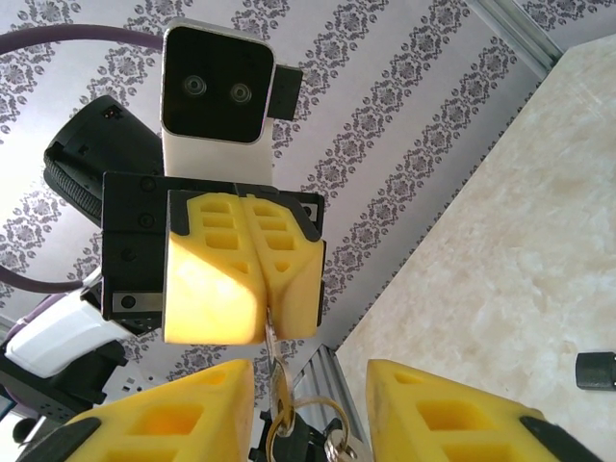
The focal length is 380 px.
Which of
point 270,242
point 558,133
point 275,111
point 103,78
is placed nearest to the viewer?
point 270,242

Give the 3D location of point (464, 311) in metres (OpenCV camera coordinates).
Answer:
(0.213, 0.104, 0.515)

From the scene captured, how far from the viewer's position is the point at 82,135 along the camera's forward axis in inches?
8.10

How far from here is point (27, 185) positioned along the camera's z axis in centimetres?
66.7

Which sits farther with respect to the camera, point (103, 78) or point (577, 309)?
point (103, 78)

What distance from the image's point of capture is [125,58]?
0.65 m

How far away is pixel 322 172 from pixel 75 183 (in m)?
0.55

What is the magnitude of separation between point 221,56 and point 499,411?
0.490 ft

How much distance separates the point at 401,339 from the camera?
59.7 cm

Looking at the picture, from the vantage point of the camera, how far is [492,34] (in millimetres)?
719

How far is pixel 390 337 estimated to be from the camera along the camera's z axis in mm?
626

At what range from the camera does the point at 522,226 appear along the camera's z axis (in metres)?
0.51

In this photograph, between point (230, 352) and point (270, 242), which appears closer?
point (270, 242)

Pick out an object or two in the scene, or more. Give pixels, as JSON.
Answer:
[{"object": "key", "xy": [278, 385]}]

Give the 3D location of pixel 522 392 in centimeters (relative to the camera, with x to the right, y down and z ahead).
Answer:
(21.7, 15.9, 37.9)

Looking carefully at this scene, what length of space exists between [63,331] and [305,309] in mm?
323

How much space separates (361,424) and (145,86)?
2.170 feet

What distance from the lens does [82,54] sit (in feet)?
2.08
